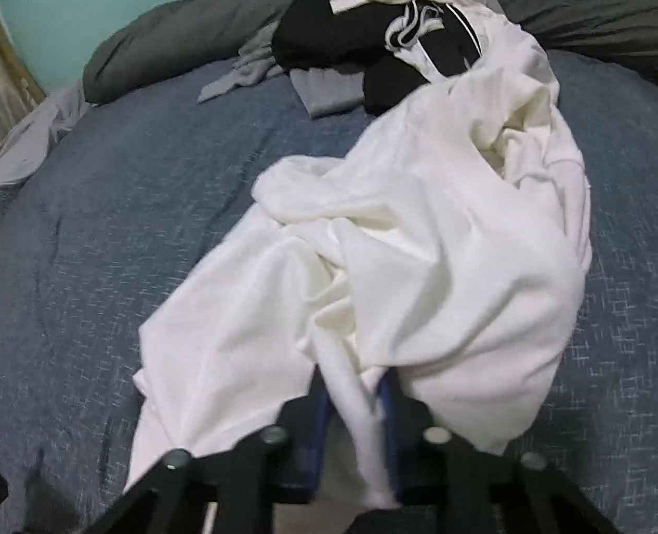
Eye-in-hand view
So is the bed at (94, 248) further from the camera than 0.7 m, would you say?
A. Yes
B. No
B.
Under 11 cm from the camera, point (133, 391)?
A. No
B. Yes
A.
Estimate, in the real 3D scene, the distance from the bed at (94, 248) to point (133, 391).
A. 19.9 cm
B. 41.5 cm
A.
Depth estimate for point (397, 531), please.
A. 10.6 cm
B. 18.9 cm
A.
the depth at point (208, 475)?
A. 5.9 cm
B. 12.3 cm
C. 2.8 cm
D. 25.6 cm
A.
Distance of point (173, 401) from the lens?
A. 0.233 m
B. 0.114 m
B.
